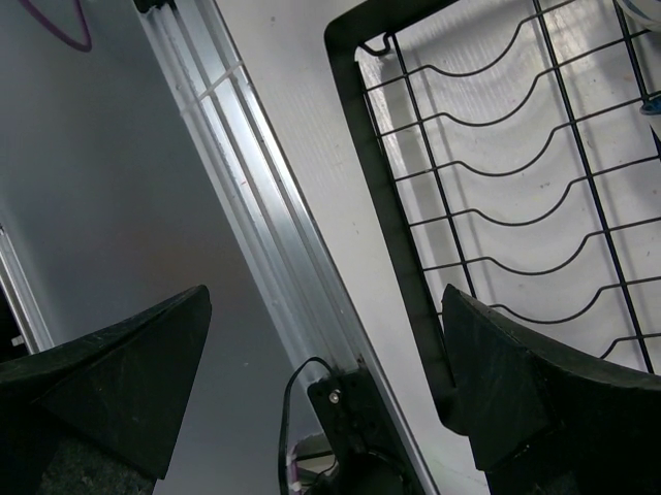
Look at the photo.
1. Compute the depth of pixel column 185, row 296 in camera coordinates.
13.1 centimetres
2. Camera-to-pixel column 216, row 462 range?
48.2 centimetres
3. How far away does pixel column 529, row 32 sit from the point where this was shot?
26.5 centimetres
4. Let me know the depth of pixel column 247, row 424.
44.9 centimetres
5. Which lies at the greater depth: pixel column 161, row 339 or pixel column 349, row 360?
Pixel column 349, row 360
